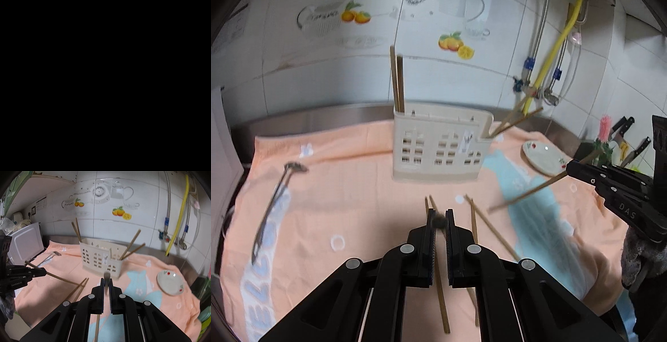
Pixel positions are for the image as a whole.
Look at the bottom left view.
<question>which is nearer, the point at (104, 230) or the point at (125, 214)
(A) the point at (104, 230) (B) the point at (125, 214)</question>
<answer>B</answer>
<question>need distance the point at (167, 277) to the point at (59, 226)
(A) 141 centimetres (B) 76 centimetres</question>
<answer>B</answer>
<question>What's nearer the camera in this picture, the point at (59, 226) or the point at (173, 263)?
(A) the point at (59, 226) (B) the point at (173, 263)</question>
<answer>B</answer>
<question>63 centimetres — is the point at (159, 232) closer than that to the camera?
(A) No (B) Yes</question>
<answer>B</answer>
